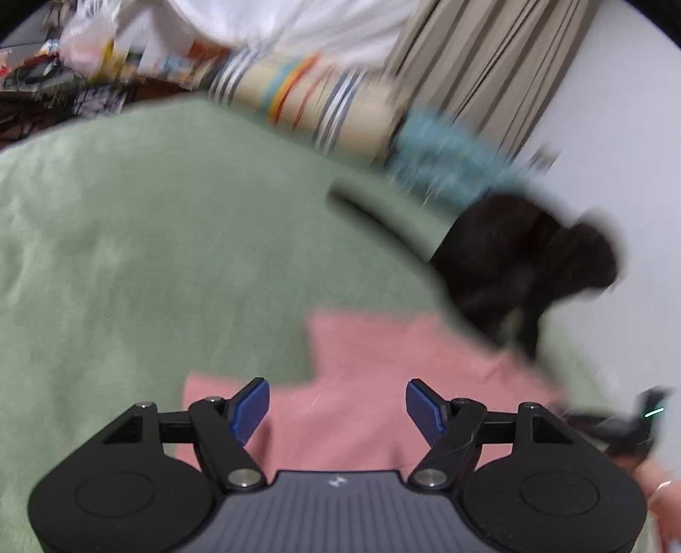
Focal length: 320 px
[request] Looking at this photo, is the spot at pixel (215, 135) farther from the camera than the spot at pixel (198, 181)? (Y/N)
[reply] Y.
[request] Give the depth of the spot at pixel (92, 406) relative to the camera.
[reply] Approximately 14.0 cm.
[request] Please tell me the depth of the spot at pixel (442, 86) as seen from the camera.
[reply] Approximately 118.4 cm.
[request] What's the camera's distance to the spot at pixel (236, 530)?
[reply] Approximately 4.6 cm.
[request] Give the depth of the spot at pixel (92, 347) relative to the camera.
[reply] Approximately 16.3 cm.
